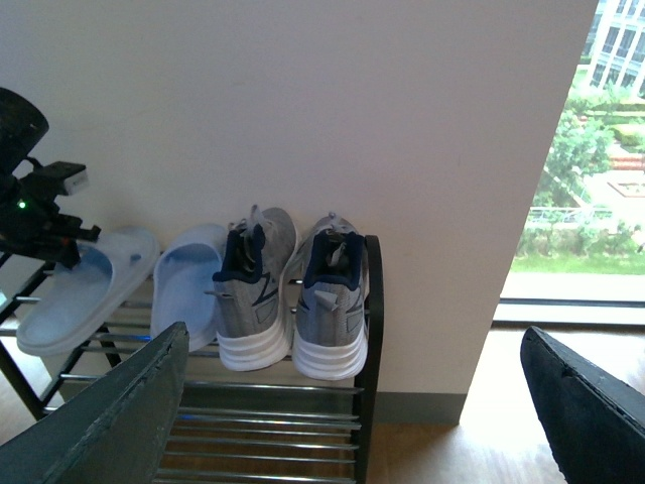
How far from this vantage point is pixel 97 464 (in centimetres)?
6.5

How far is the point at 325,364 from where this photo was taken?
1.449 ft

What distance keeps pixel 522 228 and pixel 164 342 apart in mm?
614

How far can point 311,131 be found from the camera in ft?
1.730

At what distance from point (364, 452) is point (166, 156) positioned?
1.696 feet

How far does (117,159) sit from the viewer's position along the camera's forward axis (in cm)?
55.5

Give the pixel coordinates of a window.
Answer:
(585, 151)

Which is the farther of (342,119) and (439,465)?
(439,465)

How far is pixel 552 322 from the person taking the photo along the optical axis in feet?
4.099

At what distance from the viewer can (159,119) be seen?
52.4cm

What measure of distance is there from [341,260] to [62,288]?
33.4 centimetres

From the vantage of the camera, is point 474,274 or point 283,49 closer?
point 283,49

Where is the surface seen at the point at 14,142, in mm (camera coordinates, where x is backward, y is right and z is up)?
(-361, -280, 95)

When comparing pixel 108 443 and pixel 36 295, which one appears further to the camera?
pixel 36 295

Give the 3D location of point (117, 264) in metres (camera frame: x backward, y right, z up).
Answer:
(-0.477, -0.246, -0.021)

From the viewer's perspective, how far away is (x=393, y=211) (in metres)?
0.586

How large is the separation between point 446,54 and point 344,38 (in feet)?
0.403

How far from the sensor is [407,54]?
0.472 m
